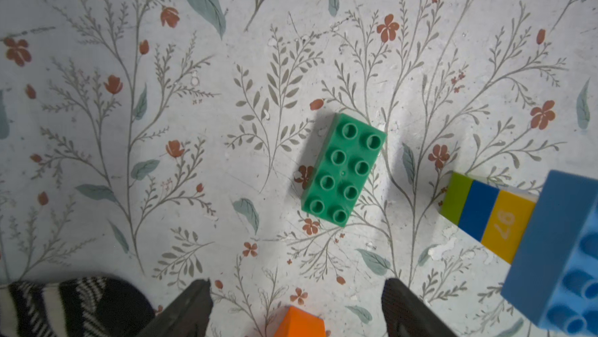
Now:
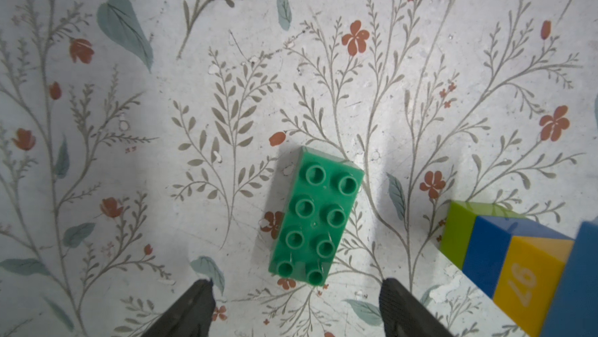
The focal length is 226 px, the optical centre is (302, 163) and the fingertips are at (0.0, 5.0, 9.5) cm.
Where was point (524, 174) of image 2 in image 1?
[514, 155]
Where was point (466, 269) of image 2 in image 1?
[462, 223]
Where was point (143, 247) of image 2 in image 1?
[196, 185]
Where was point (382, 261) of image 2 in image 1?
[391, 218]
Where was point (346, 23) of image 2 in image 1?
[382, 15]
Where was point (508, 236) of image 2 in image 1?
[497, 191]
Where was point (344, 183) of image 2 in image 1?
[371, 140]
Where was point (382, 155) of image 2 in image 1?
[400, 127]
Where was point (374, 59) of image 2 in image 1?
[401, 47]
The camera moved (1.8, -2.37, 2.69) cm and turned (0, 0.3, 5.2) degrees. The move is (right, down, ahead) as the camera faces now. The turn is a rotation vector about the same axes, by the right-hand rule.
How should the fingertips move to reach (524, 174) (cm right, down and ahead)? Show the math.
In image 1: (514, 155)
Lens distortion: small
Corrected for the turn = (514, 155) rotated by (0, -0.3, -5.2) degrees = (510, 136)
Parallax in y = 136 - 174 = -38 px
Pixels from centre = 136 - 163 = -27 px
Depth = (focal length · move down - pixels from centre · move ahead) / parallax = (226 · (-2.37) - (-27) · 2.69) / (-38) = (-535.62 - (-72.63)) / (-38) = -462.99 / (-38) = 12.2 cm
Right of the camera = (x - centre x) · depth / focal length = (524 - 302) · 12.2 / 226 = 12.0 cm
Down from the camera = (y - centre y) · depth / focal length = (174 - 163) · 12.2 / 226 = 0.6 cm
From the fingertips = (right, down, depth) - fingertips = (12.0, 0.6, 12.2) - (0.0, 5.0, 9.5) = (12.0, -4.4, 2.7) cm
Would the fingertips close on that exact spot? no
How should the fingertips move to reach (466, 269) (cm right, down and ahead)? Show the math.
In image 1: (462, 223)
Lens distortion: small
Corrected for the turn = (462, 223) rotated by (0, -0.3, -5.2) degrees = (465, 208)
Parallax in y = 208 - 269 = -61 px
Pixels from centre = 208 - 163 = 45 px
Depth = (focal length · move down - pixels from centre · move ahead) / parallax = (226 · (-2.37) - 45 · 2.69) / (-61) = (-535.62 - 121.05) / (-61) = -656.67 / (-61) = 10.8 cm
Right of the camera ≈ 7.9 cm
Down from the camera ≈ 4.8 cm
From the fingertips = (right, down, depth) - fingertips = (7.9, 4.8, 10.8) - (0.0, 5.0, 9.5) = (7.9, -0.2, 1.3) cm
Would the fingertips close on that exact spot? no
